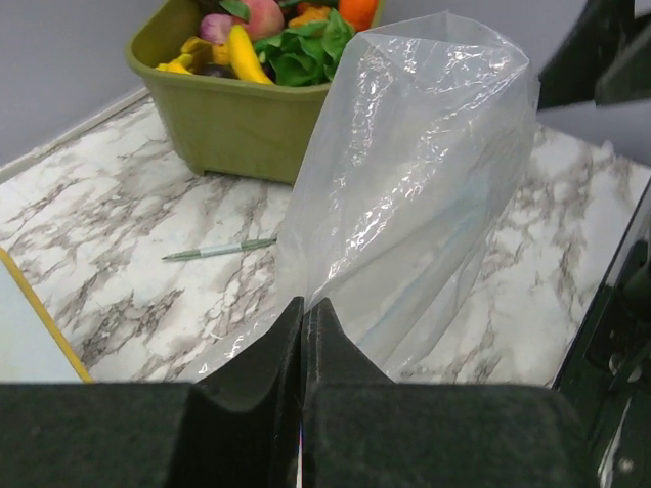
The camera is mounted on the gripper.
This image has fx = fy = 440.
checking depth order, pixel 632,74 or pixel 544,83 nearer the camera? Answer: pixel 632,74
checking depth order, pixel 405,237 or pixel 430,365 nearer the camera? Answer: pixel 405,237
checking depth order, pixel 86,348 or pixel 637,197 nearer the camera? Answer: pixel 86,348
